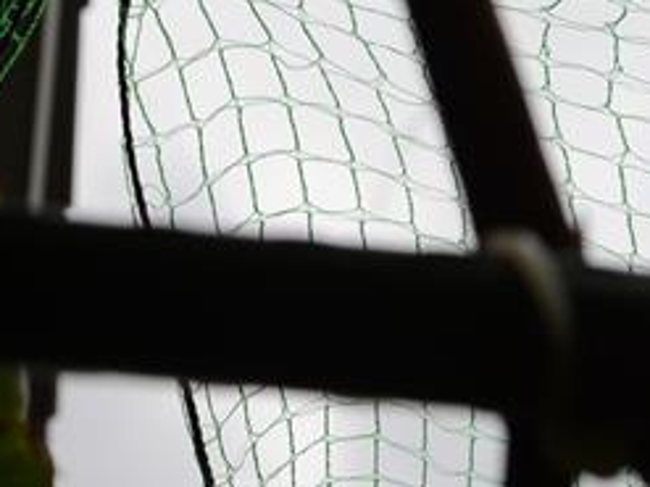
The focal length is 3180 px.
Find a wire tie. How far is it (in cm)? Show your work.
Location: (561, 356)
Endpoints: (519, 227), (596, 472)
Size in pixels = √((596 - 519)² + (472 - 227)²) = 257 px
Physical size ≈ 3.0 cm
Depth = focal length · physical size / size in pixels = 3180 · 3.0 / 257 = 37.1 cm
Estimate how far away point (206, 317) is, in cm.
37.0
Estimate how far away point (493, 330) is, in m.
0.374
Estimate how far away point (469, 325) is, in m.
0.374
